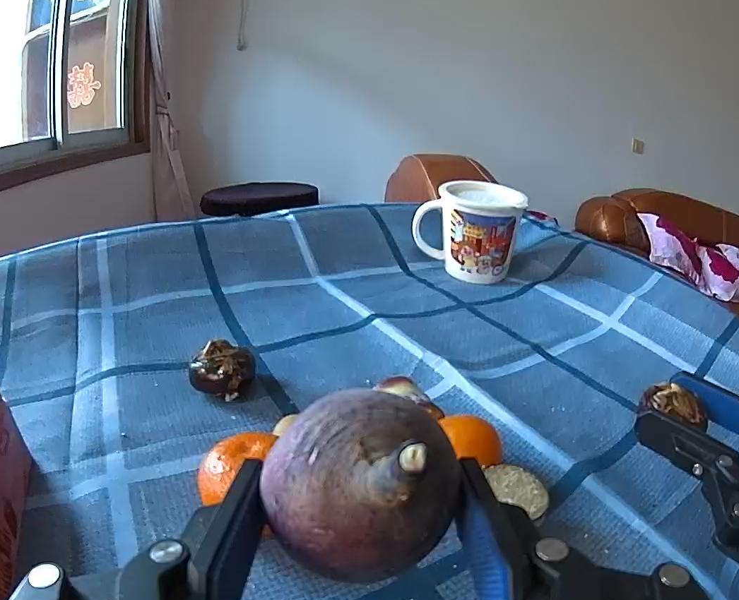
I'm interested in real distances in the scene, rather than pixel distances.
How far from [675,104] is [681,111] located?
0.073 metres

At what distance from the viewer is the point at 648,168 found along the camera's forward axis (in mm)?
2402

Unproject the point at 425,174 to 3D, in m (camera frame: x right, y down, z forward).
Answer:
(0.192, -0.437, 1.439)

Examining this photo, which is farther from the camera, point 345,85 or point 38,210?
point 345,85

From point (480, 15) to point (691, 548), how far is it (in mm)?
2707

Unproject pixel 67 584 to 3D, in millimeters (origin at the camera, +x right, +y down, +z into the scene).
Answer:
(-59, 53, 55)

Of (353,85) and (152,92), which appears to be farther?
(353,85)

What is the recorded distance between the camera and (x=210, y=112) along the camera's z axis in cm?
229.5

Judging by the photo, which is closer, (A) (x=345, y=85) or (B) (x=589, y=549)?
(B) (x=589, y=549)

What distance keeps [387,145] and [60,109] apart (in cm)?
173.9

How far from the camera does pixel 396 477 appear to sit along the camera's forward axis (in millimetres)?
82

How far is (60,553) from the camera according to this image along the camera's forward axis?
0.418 ft

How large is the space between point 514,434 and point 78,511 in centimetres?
23.0

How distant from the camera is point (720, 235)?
216.1 centimetres

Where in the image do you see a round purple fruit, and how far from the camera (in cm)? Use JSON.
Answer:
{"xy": [362, 486], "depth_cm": 8.4}

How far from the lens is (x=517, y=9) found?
80.95 inches

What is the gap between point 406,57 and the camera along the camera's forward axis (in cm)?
220.5

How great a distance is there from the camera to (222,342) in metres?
0.257

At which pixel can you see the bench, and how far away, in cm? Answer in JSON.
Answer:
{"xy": [90, 313], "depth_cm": 32.1}
